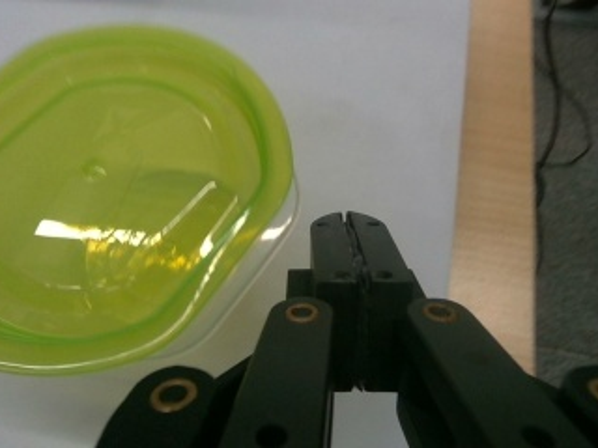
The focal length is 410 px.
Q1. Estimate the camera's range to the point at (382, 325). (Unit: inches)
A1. 3.0 inches

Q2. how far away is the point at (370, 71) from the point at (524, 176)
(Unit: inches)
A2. 3.7 inches

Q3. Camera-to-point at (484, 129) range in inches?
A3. 8.3 inches

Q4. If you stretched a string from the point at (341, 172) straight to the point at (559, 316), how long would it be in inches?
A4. 32.4 inches

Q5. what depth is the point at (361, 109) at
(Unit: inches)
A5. 7.8 inches

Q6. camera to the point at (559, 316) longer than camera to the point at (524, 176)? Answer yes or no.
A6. yes

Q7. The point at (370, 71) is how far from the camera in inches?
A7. 8.2 inches

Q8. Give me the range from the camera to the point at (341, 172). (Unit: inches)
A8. 7.2 inches

